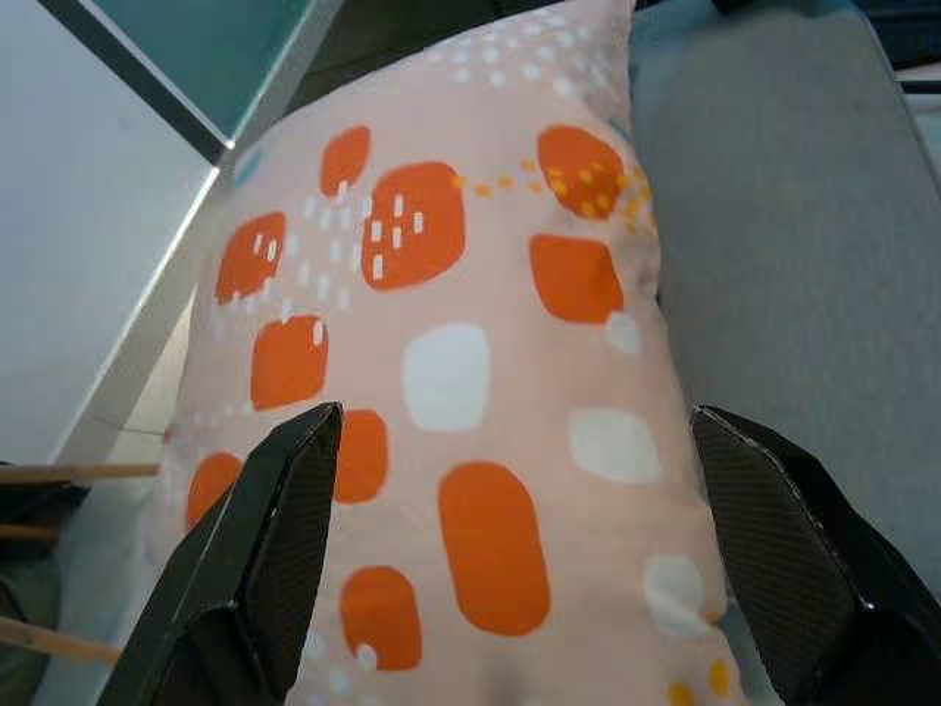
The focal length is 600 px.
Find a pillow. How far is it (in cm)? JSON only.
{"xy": [435, 261], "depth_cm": 31.4}
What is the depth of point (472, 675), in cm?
23.9
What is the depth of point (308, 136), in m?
0.421
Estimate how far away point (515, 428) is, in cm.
26.5
